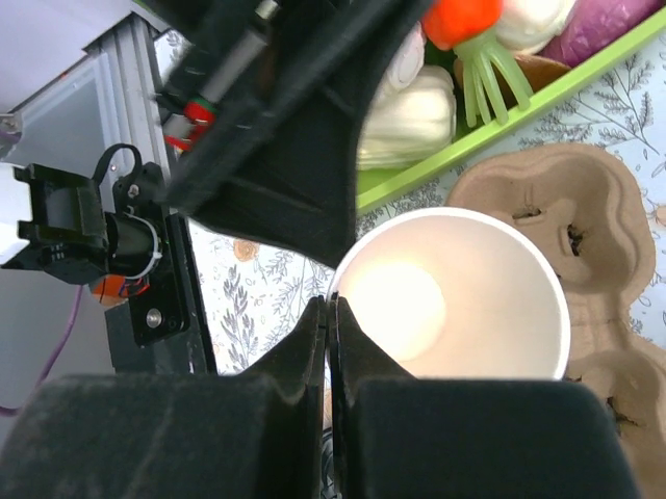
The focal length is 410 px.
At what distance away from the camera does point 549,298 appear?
0.488 feet

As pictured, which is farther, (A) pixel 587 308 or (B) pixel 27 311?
(B) pixel 27 311

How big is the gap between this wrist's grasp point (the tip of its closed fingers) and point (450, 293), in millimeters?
74

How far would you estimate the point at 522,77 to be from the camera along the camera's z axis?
23.0cm

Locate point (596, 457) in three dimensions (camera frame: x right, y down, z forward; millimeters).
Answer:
(20, 15, 30)

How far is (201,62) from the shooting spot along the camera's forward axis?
128mm

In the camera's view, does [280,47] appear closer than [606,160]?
Yes

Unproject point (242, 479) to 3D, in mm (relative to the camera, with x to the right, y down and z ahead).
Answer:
(-7, 17, 31)

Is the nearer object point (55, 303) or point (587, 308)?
point (587, 308)

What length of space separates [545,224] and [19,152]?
2.237ft

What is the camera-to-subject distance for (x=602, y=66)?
0.225 m

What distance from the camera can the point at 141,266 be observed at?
418 millimetres

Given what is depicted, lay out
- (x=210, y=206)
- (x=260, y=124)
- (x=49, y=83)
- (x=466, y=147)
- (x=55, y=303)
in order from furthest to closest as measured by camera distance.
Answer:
1. (x=49, y=83)
2. (x=55, y=303)
3. (x=466, y=147)
4. (x=210, y=206)
5. (x=260, y=124)

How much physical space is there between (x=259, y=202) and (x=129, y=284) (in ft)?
1.183

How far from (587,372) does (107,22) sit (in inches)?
25.00

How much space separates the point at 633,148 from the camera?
28.4cm

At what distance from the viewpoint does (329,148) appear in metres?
0.131

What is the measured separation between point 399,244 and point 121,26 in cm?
55.0

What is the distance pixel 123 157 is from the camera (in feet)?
1.598

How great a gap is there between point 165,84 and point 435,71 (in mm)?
206

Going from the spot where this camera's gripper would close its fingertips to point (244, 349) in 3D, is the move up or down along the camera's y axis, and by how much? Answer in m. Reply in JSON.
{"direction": "down", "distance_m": 0.071}

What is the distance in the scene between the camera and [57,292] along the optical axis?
0.500m

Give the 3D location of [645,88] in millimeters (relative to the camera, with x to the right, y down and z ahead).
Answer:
(221, -117, 286)

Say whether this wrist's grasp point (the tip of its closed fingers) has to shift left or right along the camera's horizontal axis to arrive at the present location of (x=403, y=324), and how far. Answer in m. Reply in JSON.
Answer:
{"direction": "right", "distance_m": 0.035}

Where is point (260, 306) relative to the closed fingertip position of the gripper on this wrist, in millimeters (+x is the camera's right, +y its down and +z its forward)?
(-67, 30, 234)

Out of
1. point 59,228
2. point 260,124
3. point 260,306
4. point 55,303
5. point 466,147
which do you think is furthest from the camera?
point 55,303

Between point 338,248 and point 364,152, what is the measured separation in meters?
0.143
